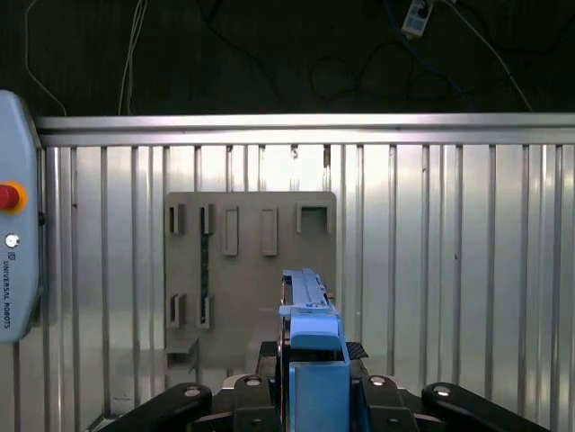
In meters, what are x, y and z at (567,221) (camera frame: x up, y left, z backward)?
(-0.001, -0.338, -0.422)

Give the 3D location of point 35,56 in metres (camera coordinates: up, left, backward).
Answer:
(0.620, 0.942, -1.323)

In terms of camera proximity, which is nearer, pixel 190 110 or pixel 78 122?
pixel 78 122

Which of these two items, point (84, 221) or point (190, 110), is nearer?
point (84, 221)

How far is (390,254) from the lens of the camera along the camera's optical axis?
43.4 cm

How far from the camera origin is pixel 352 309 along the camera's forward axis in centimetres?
43.5

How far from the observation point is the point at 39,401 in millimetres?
457

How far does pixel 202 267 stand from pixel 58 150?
24.2 centimetres

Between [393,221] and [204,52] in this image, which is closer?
[393,221]

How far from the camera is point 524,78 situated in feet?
3.936

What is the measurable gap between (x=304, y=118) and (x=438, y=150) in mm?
167

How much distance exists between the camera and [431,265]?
1.412ft

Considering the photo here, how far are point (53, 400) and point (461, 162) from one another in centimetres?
59.8

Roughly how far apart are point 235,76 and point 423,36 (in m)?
0.665

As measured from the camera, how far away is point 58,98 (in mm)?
1318

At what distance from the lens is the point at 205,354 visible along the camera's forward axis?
0.437 m

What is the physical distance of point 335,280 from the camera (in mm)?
429

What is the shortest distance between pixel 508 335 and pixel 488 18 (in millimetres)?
1209

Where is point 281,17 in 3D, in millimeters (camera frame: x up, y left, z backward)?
(717, 15, -1246)

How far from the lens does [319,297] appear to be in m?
0.182
